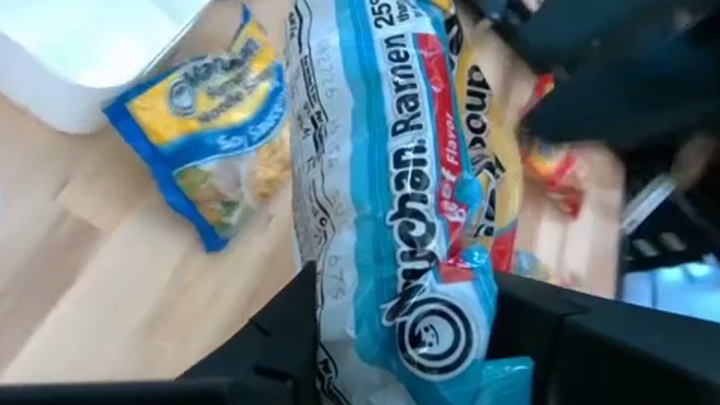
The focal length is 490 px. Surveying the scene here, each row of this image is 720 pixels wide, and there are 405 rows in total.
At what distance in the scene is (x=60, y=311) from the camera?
0.26 meters

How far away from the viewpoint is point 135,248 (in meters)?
0.29

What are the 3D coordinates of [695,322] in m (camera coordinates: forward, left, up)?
(0.061, -0.042, -0.015)

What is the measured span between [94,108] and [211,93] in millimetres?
69

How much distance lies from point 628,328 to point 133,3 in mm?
378

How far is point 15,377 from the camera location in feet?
0.79

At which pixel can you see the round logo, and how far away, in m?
(427, 335), 0.071 m

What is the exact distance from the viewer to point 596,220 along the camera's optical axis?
2.136 feet

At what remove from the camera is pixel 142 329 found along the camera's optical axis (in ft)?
0.93

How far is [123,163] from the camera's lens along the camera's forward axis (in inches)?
12.07

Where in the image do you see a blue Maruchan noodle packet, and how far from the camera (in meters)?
(399, 212), 0.078 meters

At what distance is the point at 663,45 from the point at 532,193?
1.413 ft

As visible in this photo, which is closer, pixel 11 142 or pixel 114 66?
pixel 11 142

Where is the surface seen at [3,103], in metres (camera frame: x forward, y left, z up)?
(0.276, 0.211, 0.058)

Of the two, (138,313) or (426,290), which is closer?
(426,290)

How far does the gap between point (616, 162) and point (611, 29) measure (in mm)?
709

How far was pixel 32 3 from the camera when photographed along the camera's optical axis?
0.30 m

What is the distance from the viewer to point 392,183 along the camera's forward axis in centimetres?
7.9

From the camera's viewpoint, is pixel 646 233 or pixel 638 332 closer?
pixel 638 332
